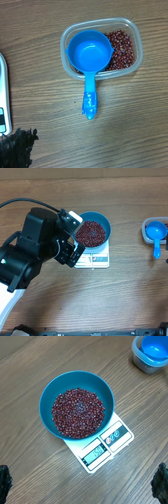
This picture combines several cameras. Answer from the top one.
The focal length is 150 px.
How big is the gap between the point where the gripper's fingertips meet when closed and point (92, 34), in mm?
256

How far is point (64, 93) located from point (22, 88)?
0.331 feet

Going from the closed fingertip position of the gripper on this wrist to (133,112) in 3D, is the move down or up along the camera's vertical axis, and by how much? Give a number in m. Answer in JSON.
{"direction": "down", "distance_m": 0.033}

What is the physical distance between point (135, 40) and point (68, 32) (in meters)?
0.136

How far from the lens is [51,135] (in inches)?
14.27

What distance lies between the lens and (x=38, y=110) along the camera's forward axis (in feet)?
1.225

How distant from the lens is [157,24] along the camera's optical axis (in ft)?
1.173

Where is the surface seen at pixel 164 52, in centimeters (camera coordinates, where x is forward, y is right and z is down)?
(34.7, 19.9, -7.8)

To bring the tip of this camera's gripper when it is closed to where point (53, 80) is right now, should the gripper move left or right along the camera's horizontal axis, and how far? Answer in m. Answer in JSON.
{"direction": "left", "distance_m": 0.087}

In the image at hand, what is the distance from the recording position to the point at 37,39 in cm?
39.5

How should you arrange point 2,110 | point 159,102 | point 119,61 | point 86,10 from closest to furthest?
point 119,61 → point 159,102 → point 2,110 → point 86,10

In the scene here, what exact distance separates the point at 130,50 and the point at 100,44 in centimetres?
6.6

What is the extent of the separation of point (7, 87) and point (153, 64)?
1.137 ft

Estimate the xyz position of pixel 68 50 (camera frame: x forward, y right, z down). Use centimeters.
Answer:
(30.4, -2.8, -6.6)

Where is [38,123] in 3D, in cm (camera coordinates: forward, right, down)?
(37.0, -10.2, 9.2)

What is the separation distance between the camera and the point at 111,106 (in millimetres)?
350

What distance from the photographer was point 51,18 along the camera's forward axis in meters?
0.396

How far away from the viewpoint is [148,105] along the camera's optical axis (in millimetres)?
338

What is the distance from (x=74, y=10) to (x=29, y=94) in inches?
9.30

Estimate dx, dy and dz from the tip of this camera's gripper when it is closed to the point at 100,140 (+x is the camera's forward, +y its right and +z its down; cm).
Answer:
(25.2, 2.4, 9.5)

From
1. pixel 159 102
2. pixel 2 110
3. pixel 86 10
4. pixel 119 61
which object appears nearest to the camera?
pixel 119 61

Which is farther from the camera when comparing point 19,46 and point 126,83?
point 19,46

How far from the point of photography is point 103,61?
321mm

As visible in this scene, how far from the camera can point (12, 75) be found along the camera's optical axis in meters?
0.392

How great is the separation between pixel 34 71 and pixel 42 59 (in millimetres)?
32

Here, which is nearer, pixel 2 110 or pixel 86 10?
pixel 2 110

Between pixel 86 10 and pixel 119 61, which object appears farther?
pixel 86 10
